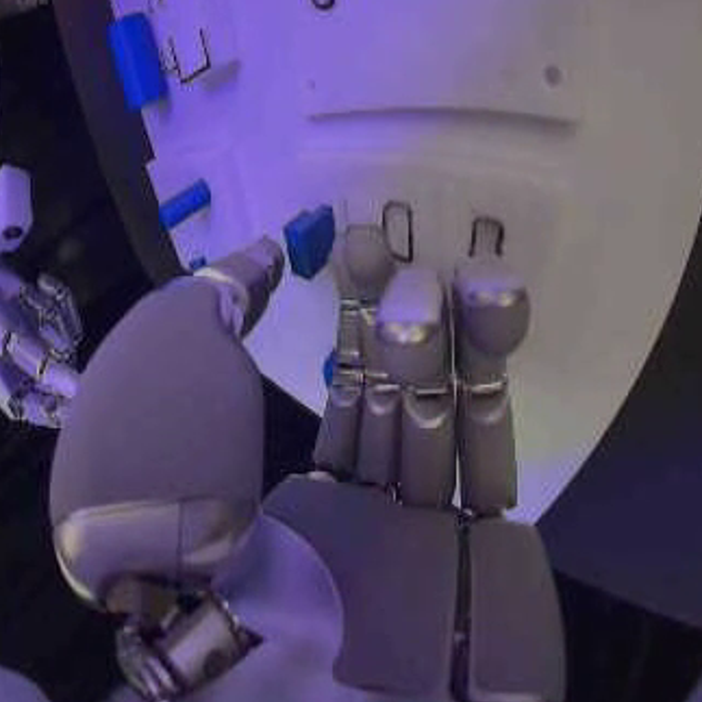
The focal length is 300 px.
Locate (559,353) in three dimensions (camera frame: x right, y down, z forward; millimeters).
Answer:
(93, 3, 115)

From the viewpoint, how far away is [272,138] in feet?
0.448

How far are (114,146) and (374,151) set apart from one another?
17.39 inches

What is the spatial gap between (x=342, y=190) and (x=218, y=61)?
0.287 ft

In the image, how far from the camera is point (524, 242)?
3.78 inches

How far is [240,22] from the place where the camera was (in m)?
0.103

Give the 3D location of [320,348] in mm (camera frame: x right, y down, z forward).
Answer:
(-23, -1, 224)

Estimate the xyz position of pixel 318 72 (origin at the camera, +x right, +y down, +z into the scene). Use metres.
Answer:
(-0.011, -0.091, 0.098)

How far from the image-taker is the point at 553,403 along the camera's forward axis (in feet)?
0.428

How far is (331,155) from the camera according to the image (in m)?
0.123

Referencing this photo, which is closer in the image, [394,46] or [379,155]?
[394,46]

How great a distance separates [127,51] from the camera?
0.122 metres

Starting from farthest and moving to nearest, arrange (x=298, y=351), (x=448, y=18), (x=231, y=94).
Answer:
1. (x=298, y=351)
2. (x=231, y=94)
3. (x=448, y=18)

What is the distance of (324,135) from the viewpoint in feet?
0.392

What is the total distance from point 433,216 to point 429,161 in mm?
18

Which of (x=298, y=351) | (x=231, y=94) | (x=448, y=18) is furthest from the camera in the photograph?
(x=298, y=351)

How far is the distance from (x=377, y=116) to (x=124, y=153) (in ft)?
1.291

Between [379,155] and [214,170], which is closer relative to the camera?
[379,155]

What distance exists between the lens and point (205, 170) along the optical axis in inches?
6.82

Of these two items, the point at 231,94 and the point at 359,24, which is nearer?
the point at 359,24

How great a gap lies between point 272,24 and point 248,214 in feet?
0.333

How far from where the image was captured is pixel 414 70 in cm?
8.0

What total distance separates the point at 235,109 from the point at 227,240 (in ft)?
0.280
